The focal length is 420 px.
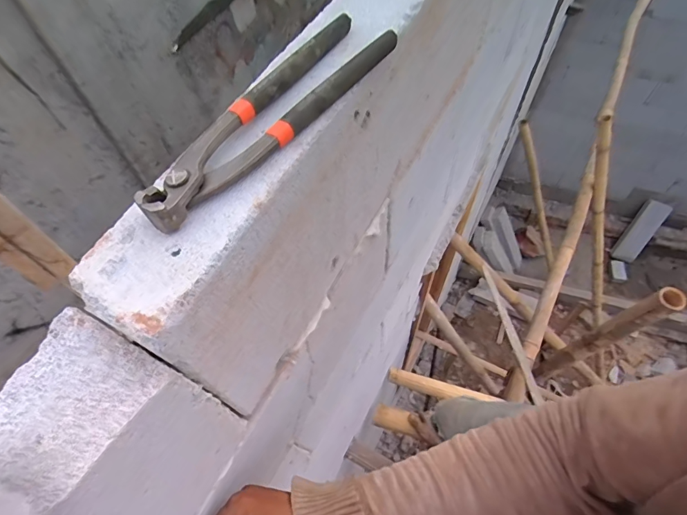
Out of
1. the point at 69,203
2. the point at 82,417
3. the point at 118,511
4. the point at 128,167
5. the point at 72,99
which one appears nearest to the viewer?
the point at 82,417

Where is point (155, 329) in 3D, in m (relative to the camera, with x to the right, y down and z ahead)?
(-0.096, 0.037, 0.216)

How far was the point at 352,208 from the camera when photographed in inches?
15.88

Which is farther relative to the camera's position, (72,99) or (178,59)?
(178,59)

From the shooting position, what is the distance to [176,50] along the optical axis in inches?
89.53

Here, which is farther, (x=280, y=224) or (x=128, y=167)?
(x=128, y=167)

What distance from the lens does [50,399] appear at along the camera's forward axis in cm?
22.2

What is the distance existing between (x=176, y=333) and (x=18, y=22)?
6.297 feet

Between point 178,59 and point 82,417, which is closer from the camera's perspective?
point 82,417

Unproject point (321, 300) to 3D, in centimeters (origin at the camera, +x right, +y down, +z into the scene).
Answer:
(-2.3, 4.5, 43.4)

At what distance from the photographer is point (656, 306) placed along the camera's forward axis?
0.83m

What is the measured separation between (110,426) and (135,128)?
7.350 feet

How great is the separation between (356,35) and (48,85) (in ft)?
6.17

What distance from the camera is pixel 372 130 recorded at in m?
0.37

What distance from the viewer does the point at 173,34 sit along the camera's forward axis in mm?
2207

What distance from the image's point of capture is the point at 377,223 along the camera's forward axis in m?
0.49

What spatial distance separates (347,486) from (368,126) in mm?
312

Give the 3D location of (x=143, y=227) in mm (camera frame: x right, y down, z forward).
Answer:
(-118, -18, 248)

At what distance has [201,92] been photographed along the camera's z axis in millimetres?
2375

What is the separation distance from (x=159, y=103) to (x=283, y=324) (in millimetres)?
2250

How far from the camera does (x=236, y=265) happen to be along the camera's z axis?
10.04 inches

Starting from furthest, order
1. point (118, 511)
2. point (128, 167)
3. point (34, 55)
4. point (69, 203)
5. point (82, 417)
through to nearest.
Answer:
point (128, 167)
point (69, 203)
point (34, 55)
point (118, 511)
point (82, 417)

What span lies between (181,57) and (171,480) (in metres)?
2.51
